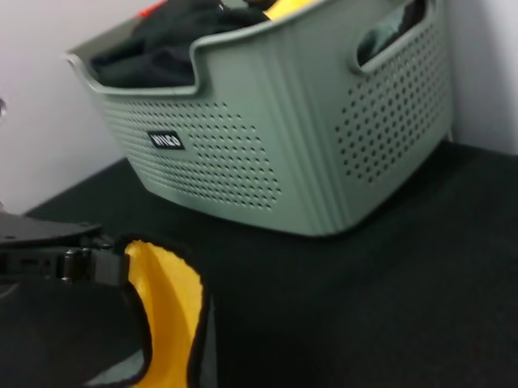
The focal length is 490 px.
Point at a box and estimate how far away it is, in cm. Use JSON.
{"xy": [275, 121], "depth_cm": 37.7}
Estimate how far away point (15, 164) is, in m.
0.680
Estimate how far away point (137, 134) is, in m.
0.517
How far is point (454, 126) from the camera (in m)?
0.556
